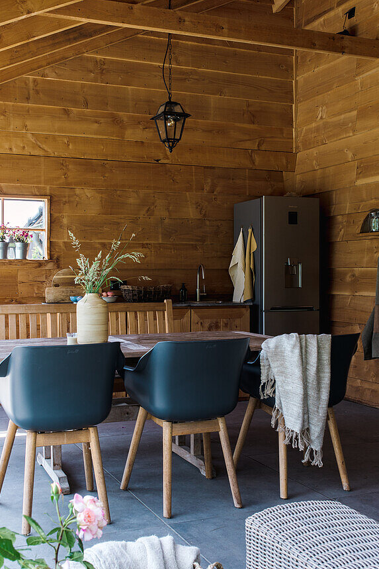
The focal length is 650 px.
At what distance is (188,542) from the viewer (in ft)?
8.42

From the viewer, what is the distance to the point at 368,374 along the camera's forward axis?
537 centimetres

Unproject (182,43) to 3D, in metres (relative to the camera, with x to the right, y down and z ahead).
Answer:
(-0.06, -2.22, 6.11)

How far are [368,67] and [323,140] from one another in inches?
32.5

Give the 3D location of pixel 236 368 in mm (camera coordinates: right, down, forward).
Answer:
(219, 394, 3015)

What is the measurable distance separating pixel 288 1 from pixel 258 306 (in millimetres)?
3018

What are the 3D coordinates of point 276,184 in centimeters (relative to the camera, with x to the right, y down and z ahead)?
(86, -100, 651)

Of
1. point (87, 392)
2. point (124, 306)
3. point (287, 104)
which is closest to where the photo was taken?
point (87, 392)

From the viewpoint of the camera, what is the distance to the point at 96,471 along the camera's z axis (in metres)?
2.81

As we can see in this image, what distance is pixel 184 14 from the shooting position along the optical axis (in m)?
4.52

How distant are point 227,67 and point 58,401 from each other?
175 inches

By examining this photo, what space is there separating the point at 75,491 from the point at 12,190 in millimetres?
3158

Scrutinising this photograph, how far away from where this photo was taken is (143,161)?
6.00 meters

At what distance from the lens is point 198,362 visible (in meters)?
2.91

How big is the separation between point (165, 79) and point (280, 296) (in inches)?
89.2

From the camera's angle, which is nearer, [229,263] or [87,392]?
[87,392]

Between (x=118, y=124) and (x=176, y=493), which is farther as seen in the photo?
(x=118, y=124)

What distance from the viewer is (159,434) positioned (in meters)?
4.50

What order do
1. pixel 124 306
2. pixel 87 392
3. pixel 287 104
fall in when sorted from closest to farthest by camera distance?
pixel 87 392, pixel 124 306, pixel 287 104

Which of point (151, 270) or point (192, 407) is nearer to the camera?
point (192, 407)

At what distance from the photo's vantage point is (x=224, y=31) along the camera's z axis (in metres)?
4.61

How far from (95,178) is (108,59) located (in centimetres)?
106

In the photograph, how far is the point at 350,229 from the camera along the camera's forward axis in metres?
5.69
